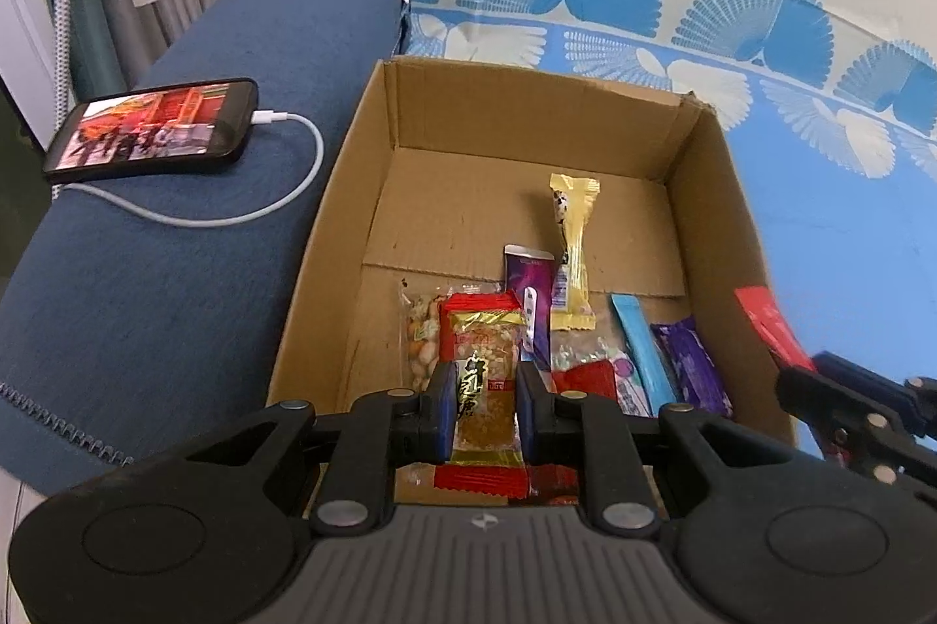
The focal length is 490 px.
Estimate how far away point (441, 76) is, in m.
0.371
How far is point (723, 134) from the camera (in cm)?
34.5
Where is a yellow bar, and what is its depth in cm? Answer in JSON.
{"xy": [571, 247], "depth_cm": 35.1}
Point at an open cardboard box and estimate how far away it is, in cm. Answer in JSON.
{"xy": [711, 235], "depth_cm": 35.0}
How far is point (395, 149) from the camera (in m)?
0.432
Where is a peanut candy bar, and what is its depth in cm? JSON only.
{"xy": [484, 372], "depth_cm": 14.7}
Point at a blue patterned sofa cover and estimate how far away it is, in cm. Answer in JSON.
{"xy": [894, 242], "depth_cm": 46.3}
